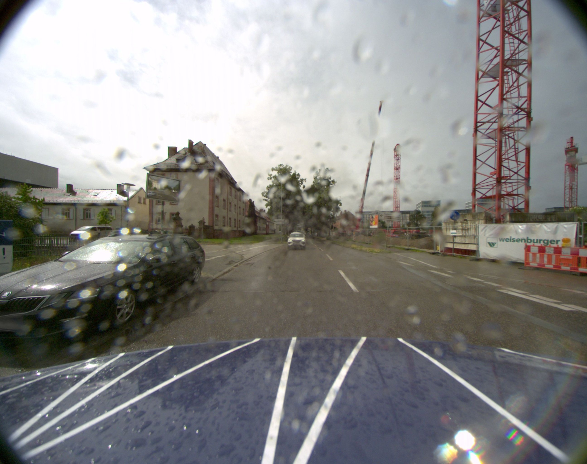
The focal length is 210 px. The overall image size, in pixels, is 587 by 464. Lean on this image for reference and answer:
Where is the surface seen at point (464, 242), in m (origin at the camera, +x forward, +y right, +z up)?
(14.43, 11.87, -0.55)

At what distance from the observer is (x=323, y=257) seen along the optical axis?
1294 cm

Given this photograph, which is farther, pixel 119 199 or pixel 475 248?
pixel 119 199

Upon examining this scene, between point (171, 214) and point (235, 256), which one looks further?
point (171, 214)

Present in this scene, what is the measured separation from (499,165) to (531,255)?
8.18 m

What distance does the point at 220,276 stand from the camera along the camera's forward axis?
25.5 ft

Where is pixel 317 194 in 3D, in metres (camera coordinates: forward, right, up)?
(48.57, 5.39, 9.41)

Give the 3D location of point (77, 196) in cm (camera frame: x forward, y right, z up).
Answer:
(3655, -3851, 674)

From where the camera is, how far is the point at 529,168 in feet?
44.6

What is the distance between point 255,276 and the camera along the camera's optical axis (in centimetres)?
794

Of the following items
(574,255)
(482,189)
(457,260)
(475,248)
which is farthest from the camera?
(482,189)

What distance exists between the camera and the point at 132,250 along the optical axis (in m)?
4.29

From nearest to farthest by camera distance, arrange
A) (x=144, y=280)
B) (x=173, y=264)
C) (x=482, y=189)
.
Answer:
(x=144, y=280)
(x=173, y=264)
(x=482, y=189)

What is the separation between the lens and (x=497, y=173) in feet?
45.2

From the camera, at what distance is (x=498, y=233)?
399 inches

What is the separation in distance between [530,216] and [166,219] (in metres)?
41.9

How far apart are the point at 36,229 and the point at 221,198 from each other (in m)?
31.3

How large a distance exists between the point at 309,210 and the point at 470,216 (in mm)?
47968

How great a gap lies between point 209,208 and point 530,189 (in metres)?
36.3

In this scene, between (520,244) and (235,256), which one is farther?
(235,256)

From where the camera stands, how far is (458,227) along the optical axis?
12.4 metres

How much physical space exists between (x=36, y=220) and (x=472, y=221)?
22.8 m

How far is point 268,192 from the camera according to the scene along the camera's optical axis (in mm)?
33120
